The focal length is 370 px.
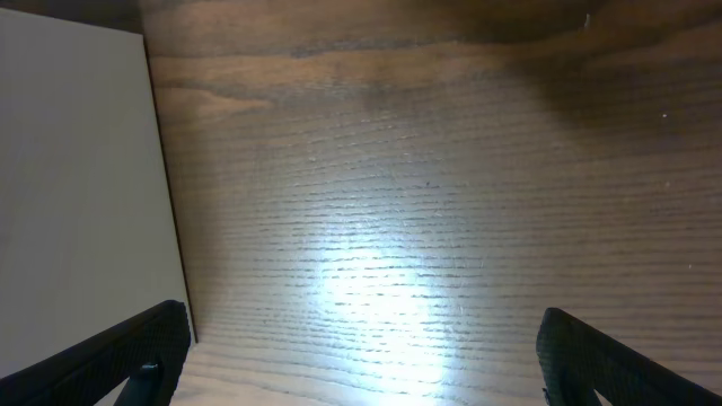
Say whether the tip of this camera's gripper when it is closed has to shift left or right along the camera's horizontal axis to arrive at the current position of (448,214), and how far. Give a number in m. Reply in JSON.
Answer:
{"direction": "right", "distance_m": 0.044}

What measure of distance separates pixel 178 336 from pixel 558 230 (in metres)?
0.157

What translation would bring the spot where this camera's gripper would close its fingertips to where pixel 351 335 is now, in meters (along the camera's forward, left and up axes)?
(0.112, 0.003, -0.041)

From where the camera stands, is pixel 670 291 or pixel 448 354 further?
pixel 448 354

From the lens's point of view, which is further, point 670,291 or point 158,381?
point 670,291

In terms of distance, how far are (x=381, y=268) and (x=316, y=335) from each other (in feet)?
0.197

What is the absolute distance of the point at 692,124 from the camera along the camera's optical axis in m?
0.143

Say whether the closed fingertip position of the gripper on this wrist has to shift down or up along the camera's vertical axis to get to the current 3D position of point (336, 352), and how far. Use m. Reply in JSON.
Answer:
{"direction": "down", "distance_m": 0.053}

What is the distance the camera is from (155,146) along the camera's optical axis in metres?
0.198

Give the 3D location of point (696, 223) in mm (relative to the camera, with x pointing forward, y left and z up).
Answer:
(152, -142, -9)

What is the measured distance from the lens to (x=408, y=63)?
6.33 inches

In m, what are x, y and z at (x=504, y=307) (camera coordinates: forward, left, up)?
(0.182, -0.073, -0.053)

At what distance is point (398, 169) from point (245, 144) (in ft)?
0.264

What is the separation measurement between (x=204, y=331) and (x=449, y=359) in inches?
5.94

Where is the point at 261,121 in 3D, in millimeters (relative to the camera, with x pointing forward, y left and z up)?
(184, 48, 40)

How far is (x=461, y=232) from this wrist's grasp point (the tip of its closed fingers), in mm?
98

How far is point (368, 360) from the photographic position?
0.685 ft

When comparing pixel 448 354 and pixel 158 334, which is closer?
pixel 158 334

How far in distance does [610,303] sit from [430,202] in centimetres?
9.6

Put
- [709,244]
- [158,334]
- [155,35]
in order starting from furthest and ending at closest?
[155,35]
[709,244]
[158,334]

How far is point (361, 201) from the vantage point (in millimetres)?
184

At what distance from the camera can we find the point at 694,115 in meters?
0.142

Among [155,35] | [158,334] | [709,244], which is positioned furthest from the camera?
[155,35]

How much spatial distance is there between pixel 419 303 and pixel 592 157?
10.6 cm

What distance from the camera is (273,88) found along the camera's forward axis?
0.584 feet

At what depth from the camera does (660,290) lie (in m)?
0.163

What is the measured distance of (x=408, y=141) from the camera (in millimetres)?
170
